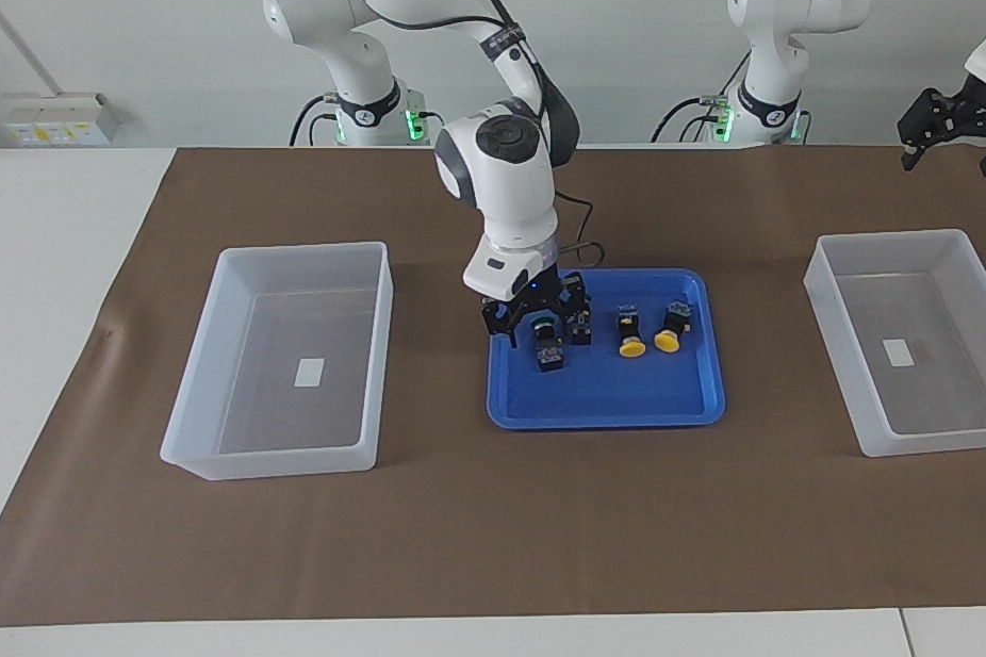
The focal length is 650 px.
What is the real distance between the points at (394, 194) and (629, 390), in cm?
55.6
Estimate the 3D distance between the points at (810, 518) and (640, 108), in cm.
141.7
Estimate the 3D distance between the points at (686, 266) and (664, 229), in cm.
8.6
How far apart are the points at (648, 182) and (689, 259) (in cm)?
18.6
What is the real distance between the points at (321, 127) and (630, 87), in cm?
91.6
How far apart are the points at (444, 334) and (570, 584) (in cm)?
40.0
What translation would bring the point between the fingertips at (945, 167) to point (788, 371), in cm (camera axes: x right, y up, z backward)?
-10.9, -26.8, -22.2
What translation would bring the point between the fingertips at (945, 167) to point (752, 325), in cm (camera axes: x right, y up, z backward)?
-15.1, -20.3, -26.7
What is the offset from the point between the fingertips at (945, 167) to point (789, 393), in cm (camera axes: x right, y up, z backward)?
-11.4, -29.8, -20.1
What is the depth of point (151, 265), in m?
1.058
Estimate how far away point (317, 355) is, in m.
0.973
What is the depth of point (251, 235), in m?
1.103
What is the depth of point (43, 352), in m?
0.964
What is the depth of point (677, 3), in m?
1.707
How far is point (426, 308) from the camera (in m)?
1.025
